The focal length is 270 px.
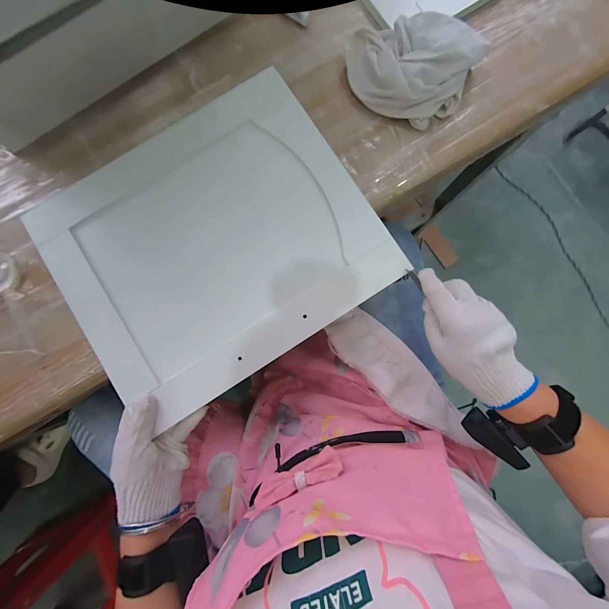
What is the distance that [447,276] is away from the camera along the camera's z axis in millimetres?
1164

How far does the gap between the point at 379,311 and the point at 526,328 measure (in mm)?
1070

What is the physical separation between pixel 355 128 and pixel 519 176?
3.869 feet

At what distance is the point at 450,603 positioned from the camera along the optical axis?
0.497 ft

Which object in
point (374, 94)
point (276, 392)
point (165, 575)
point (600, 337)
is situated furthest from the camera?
point (600, 337)

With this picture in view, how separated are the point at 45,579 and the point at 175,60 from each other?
126.4 cm

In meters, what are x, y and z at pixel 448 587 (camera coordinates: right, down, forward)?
(0.083, 0.163, 0.157)

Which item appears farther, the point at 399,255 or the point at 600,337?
the point at 600,337

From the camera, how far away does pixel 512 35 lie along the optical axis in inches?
14.78

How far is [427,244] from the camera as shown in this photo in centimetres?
113.9

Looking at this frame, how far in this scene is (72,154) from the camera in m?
0.374

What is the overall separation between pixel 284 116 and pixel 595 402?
148.6 centimetres

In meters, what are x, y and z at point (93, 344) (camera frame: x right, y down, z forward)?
(-0.257, 0.049, 0.332)

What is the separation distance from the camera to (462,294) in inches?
11.28

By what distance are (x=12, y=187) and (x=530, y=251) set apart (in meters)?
1.515

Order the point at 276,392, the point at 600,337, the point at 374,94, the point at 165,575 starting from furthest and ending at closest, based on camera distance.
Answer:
the point at 600,337, the point at 276,392, the point at 374,94, the point at 165,575

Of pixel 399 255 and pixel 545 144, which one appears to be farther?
pixel 545 144

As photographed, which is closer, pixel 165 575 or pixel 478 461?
pixel 165 575

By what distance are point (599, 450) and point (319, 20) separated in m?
0.617

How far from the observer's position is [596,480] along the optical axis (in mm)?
258

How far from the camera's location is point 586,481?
26.3 cm

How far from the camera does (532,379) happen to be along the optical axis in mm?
275

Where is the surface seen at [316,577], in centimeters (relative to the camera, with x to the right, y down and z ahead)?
(0.8, 18.7, 18.6)
